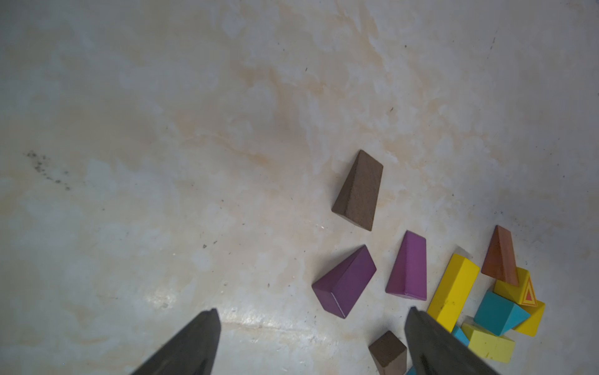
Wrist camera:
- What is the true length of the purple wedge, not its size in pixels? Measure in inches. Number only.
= 2.4
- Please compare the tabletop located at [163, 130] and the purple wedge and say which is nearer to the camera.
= tabletop
